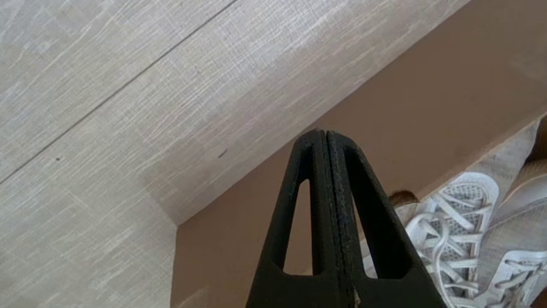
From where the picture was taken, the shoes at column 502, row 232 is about 28.3cm away.
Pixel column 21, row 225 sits 32.6cm from the camera.
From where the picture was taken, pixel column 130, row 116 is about 30.0cm away.
